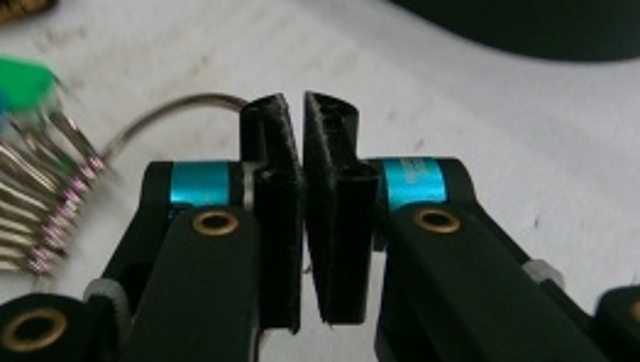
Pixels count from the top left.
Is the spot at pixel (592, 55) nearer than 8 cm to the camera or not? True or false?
False
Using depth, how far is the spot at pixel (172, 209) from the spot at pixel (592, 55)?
0.177 m
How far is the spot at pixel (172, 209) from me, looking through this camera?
0.086 m
